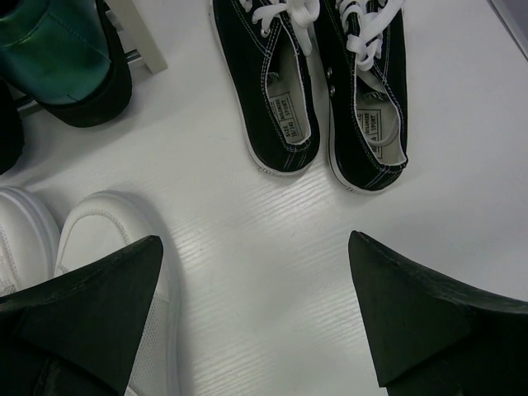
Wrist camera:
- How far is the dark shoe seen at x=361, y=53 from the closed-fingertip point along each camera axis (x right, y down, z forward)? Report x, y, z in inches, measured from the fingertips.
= [2.9, -4.8, 3.1]
